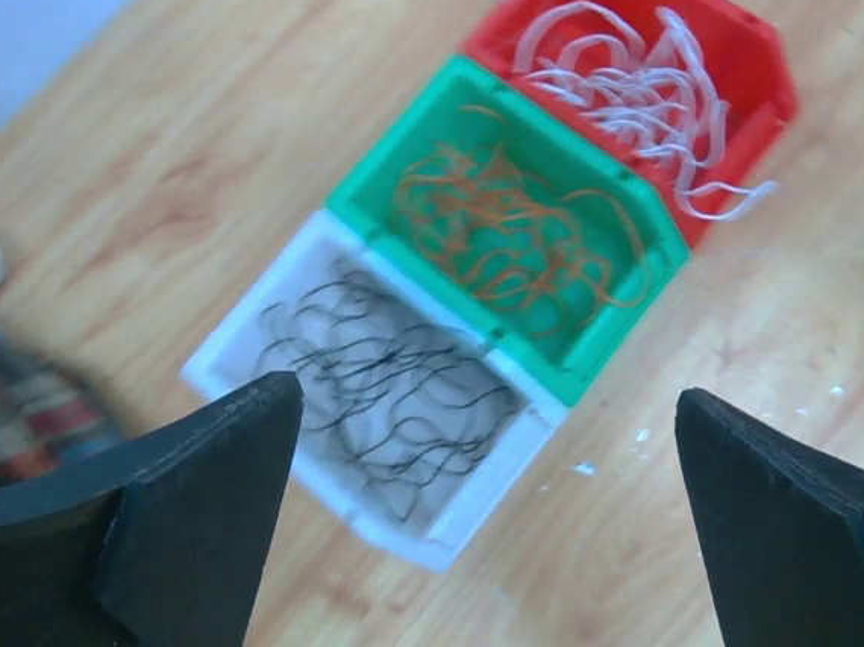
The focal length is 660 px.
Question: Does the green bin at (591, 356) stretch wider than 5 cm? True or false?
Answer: True.

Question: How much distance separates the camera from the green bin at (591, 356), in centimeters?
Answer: Approximately 38.4 cm.

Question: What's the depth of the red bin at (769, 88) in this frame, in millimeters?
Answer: Approximately 399 mm.

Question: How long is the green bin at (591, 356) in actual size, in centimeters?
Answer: Approximately 18.1 cm.

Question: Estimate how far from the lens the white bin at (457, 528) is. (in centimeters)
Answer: Approximately 37.0 cm.

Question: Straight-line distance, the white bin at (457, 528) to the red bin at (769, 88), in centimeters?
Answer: Approximately 32.3 cm.

